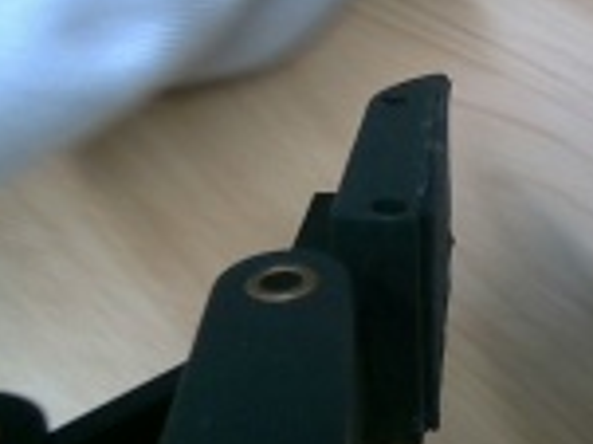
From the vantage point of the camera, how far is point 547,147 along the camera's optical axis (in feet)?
0.406

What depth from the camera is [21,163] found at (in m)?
0.131

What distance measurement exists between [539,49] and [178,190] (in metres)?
0.061

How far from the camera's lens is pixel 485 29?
13.4 cm

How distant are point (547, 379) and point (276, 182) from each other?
0.163ft

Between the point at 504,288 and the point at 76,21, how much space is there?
0.231ft

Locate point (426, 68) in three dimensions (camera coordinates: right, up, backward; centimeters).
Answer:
(2.1, 2.5, -13.4)

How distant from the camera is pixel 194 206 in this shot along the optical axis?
0.134 metres

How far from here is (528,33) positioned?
0.132m

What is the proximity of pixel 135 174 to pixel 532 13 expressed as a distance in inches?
2.68

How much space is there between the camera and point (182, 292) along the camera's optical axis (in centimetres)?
12.9

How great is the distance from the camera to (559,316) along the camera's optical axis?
0.114 meters

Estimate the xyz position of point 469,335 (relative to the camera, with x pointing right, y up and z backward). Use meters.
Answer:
(0.024, -0.016, -0.116)

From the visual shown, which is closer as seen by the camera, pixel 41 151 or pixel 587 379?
pixel 587 379

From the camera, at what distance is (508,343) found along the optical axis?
11.5 centimetres

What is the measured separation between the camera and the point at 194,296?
0.421 ft

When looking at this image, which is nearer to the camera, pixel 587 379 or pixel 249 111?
pixel 587 379

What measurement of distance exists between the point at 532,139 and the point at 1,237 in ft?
0.266

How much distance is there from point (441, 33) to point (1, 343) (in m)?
0.080

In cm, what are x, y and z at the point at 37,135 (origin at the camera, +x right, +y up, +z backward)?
(-3.5, 1.3, -12.8)
